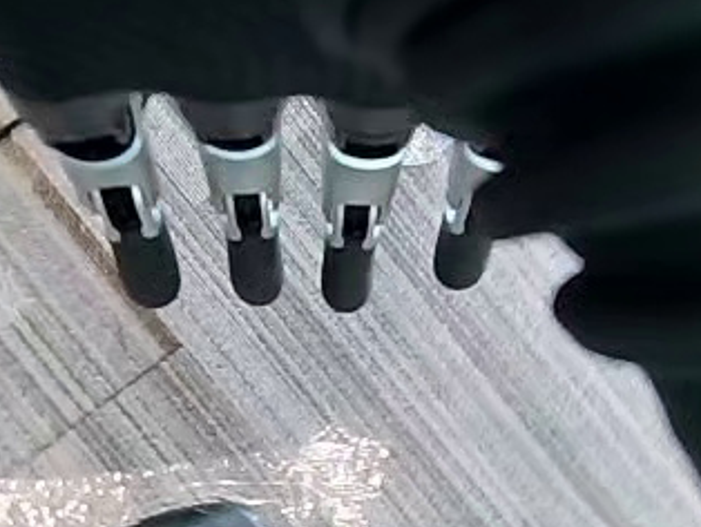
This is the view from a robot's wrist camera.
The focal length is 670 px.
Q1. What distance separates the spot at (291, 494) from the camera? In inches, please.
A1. Approximately 21 inches.

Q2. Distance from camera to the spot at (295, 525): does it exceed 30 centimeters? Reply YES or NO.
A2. YES

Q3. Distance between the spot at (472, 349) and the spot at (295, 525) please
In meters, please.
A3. Approximately 0.21 meters.

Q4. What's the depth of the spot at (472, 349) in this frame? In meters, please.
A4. Depth: 0.57 meters.

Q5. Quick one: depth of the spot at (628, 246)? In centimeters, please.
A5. The camera is 7 centimeters from the spot at (628, 246).

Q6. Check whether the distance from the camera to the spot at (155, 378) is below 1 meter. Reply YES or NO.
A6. YES

